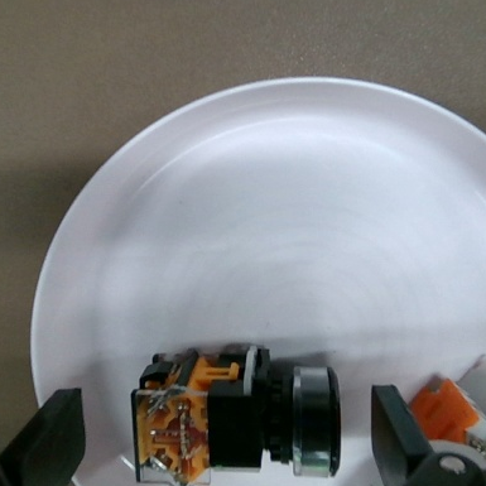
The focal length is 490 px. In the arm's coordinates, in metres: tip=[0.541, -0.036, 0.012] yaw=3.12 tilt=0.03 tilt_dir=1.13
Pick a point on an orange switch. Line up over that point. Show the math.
Orange switch: pixel (237, 418)
Where the gripper would land: (226, 395)
Offset right in the image ≈ 0.005 m
Offset up in the image ≈ -0.002 m
Image right, in the arm's axes = (cos(yaw), sin(yaw)) = (cos(3.12), sin(3.12)) = (-1.000, 0.022)
Image up, in the arm's axes = (-sin(yaw), cos(yaw)) = (-0.022, -1.000)
Move = offset right × image right + offset up × image up = 0.005 × (-1.000, 0.022) + (-0.002) × (-0.022, -1.000) = (-0.005, 0.002) m
Target = tip + move = (0.541, -0.036) + (-0.005, 0.002) = (0.536, -0.034) m
Length of the move = √((-0.005)² + 0.002²) = 0.005 m
Already lined up (within 0.02 m)? 0.005 < 0.02, so yes
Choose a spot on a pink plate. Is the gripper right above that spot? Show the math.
Pink plate: pixel (307, 229)
Where the gripper would land: (226, 395)
Offset right in the image ≈ 0.029 m
Offset up in the image ≈ 0.054 m
Image right, in the arm's axes = (cos(yaw), sin(yaw)) = (cos(3.12), sin(3.12)) = (-1.000, 0.022)
Image up, in the arm's axes = (-sin(yaw), cos(yaw)) = (-0.022, -1.000)
Move = offset right × image right + offset up × image up = 0.029 × (-1.000, 0.022) + 0.054 × (-0.022, -1.000) = (-0.030, -0.053) m
Target = tip + move = (0.541, -0.036) + (-0.030, -0.053) = (0.511, -0.089) m
Length of the move = √((-0.030)² + (-0.053)²) = 0.061 m
Lined up (within 0.02 m)? 0.061 ≥ 0.02, so no
